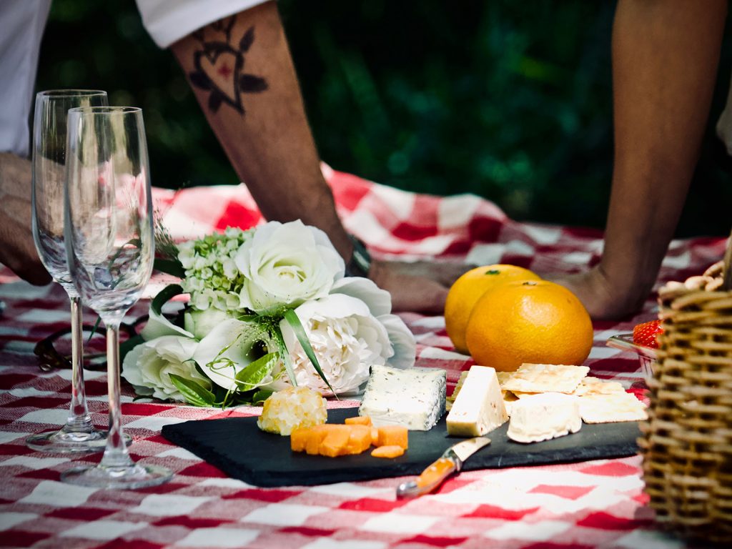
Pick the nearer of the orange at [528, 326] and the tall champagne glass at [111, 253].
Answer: The tall champagne glass
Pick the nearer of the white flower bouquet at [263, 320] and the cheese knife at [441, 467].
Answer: The cheese knife
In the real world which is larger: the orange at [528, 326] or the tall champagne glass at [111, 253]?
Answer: The tall champagne glass
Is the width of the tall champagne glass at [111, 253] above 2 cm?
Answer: Yep
